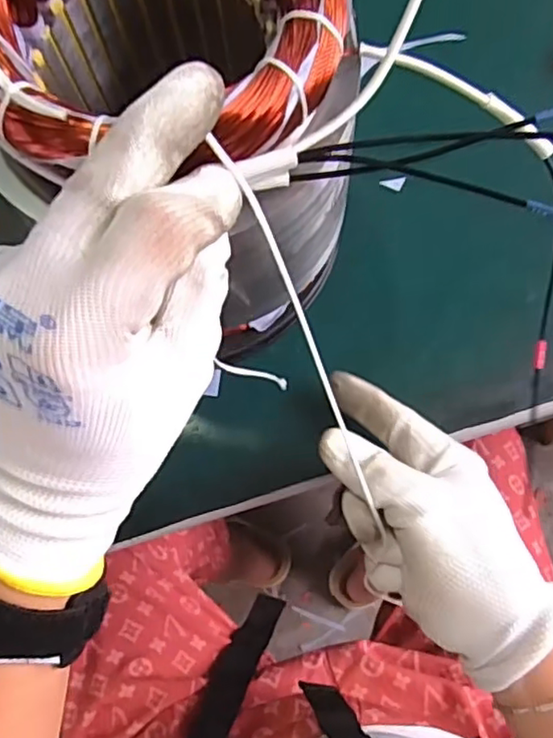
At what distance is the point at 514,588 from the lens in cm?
25.2

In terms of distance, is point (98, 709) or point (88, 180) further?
point (98, 709)

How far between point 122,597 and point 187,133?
46.9 cm

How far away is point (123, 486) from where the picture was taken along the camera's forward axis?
21.1cm

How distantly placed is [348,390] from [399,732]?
0.820 ft

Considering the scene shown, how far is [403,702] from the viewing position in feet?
1.51

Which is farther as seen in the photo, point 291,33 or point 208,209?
point 291,33

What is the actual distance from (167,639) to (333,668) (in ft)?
0.50

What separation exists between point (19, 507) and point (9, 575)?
0.02 m

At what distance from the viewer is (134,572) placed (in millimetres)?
573

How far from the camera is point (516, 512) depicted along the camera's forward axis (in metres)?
0.57

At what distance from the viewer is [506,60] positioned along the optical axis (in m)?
0.41

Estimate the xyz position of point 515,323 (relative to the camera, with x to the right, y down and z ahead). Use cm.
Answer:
(13.5, -2.4, 35.3)

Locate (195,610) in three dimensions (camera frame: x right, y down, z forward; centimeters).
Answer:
(-7.7, 23.2, 57.2)

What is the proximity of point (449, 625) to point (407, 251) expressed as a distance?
216 millimetres

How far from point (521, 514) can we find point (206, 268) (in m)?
0.47

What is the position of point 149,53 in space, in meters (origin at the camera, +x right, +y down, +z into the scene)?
(-0.058, -0.142, 0.309)

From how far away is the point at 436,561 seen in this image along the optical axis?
260 mm

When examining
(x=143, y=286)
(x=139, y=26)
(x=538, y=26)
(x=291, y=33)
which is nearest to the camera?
(x=143, y=286)

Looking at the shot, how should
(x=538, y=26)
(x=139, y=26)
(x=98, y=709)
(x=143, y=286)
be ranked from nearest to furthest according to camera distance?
(x=143, y=286), (x=139, y=26), (x=538, y=26), (x=98, y=709)

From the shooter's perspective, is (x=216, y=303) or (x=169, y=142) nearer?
(x=169, y=142)

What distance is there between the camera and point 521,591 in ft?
0.83

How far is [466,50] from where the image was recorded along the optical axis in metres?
0.42
